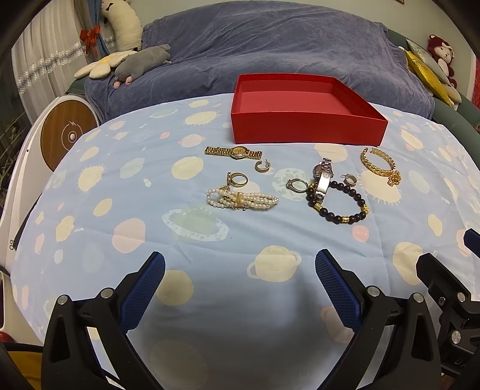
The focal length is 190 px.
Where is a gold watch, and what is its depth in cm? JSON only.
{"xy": [239, 152], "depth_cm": 23.5}
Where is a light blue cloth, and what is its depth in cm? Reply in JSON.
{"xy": [242, 313], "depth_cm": 12.2}
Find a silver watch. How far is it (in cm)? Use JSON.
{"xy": [322, 171], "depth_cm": 18.1}
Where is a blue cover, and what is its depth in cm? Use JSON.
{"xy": [217, 42], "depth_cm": 89.4}
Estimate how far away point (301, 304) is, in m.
0.122
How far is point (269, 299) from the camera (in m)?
0.127
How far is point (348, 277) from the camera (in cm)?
7.7
